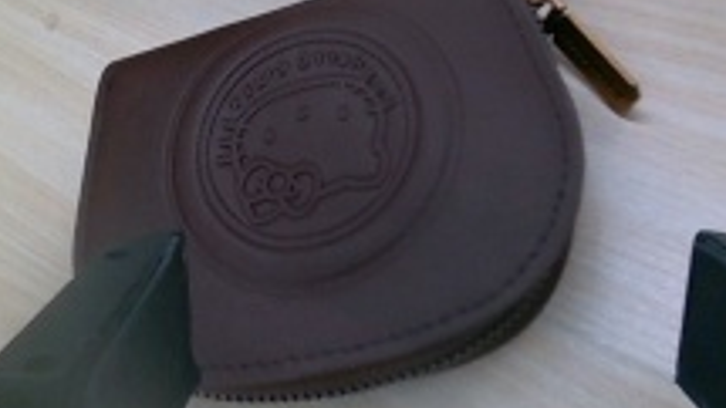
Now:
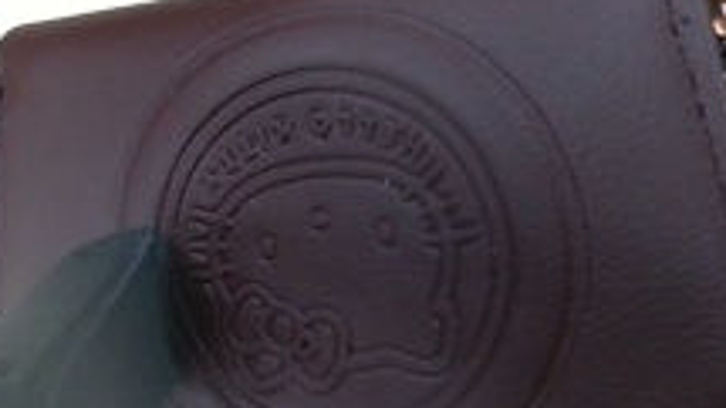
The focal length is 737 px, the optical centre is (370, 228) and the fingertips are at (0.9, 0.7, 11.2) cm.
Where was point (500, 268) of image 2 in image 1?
[411, 120]
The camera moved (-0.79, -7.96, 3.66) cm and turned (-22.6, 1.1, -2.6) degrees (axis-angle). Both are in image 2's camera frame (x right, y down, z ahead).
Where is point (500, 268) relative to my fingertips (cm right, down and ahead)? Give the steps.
In image 1: (411, 120)
Lens distortion: small
Without the rotation = (411, 120) rotated by (22.6, -1.1, 2.6) degrees = (415, -211)
Parallax in y = -211 - 268 = -479 px
Pixels from centre = -211 - 228 = -439 px
Depth = (focal length * move down - pixels from centre * move ahead) / parallax = (737 * (-7.96) - (-439) * 3.66) / (-479) = (-5866.52 - (-1606.74)) / (-479) = -4259.78 / (-479) = 8.9 cm
Right of the camera = (x - centre x) * depth / focal length = (500 - 370) * 8.9 / 737 = 1.6 cm
Down from the camera = (y - centre y) * depth / focal length = (268 - 228) * 8.9 / 737 = 0.5 cm
Offset = (right, down, depth) - fingertips = (1.6, 0.5, 8.9) - (0.9, 0.7, 11.2) = (0.7, -0.2, -2.3) cm
Is that point where the fingertips would close? yes
